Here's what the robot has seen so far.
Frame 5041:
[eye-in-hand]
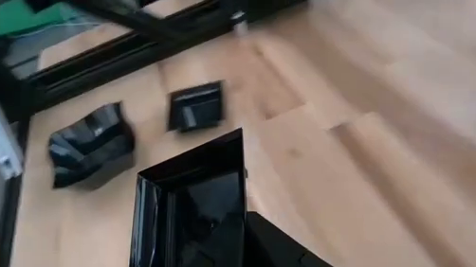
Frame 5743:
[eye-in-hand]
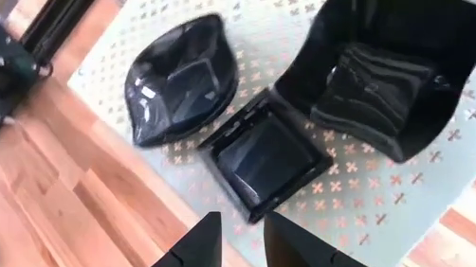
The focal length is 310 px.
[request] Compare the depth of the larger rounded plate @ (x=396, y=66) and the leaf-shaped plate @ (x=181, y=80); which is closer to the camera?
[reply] The larger rounded plate
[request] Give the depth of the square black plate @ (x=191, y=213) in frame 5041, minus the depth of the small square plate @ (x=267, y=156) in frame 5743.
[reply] -6.7 cm
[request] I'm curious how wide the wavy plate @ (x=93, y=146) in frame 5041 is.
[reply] Approximately 8.3 cm
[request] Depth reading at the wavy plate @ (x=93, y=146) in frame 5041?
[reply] Approximately 30.5 cm
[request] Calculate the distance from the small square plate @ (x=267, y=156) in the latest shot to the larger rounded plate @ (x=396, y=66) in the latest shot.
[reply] Approximately 9.6 cm
